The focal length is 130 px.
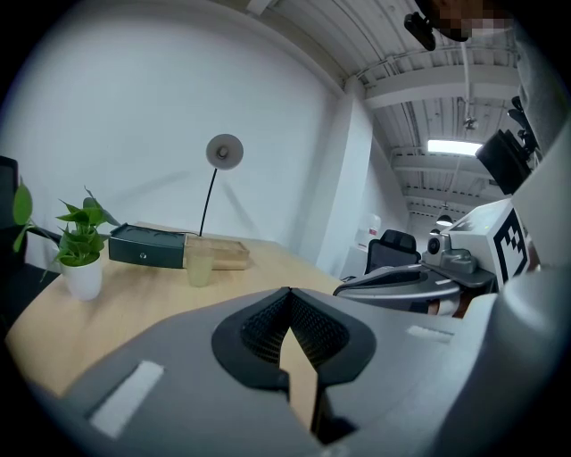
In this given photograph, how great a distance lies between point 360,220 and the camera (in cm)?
166.1

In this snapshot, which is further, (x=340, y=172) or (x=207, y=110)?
(x=340, y=172)

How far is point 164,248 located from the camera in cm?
31.1

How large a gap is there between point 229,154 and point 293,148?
28.16 inches

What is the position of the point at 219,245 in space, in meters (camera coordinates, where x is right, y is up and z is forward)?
(-0.252, -0.071, 0.472)

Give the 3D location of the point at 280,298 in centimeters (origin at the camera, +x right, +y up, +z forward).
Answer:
(-0.5, -5.4, 9.3)

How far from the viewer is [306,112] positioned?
1020 millimetres

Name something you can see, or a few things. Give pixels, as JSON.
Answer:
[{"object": "plant", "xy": [80, 259]}]

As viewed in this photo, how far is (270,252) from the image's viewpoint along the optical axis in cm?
80.8

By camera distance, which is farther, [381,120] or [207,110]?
[381,120]

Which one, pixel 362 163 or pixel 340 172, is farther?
pixel 362 163

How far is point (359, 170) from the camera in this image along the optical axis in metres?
1.274

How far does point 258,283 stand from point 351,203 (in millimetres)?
1223

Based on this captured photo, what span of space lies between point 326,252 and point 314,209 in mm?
420

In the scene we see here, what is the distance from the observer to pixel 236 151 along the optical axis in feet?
1.540

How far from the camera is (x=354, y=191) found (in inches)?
50.54

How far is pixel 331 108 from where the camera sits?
1174 mm

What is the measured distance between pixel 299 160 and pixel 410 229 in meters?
6.120
